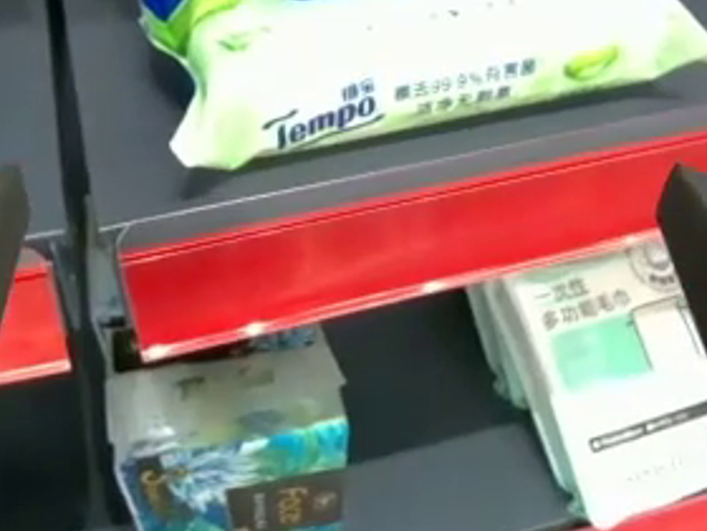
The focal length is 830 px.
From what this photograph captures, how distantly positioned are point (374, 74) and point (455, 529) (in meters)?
0.465

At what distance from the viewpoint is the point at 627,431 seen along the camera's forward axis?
0.664 meters

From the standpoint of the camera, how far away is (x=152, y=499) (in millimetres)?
489

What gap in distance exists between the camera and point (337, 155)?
298 mm

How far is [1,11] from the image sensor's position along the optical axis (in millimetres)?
353

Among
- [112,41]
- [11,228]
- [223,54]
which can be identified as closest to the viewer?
[11,228]

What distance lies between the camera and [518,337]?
0.665 meters

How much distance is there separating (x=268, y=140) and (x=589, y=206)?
0.124 m

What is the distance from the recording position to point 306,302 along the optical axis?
29.1 cm

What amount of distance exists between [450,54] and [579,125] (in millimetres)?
62

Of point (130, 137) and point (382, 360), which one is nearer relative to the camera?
point (130, 137)

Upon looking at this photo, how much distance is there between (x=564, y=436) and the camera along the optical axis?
0.651 meters

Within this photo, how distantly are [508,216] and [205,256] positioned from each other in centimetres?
11.1

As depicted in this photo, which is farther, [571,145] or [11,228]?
[571,145]

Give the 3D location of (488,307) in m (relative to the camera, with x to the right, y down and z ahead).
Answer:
(0.110, 0.033, 0.696)

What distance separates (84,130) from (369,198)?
110 millimetres

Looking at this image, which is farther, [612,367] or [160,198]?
[612,367]

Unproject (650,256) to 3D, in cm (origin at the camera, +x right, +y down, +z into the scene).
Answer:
(22.4, -0.8, 65.4)

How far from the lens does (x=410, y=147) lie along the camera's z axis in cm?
30.1

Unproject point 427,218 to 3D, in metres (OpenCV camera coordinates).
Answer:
(0.026, -0.017, 0.299)

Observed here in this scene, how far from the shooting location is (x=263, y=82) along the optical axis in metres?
0.266

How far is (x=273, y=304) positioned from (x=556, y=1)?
0.471 feet

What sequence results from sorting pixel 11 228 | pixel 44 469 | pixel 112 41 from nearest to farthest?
pixel 11 228
pixel 112 41
pixel 44 469
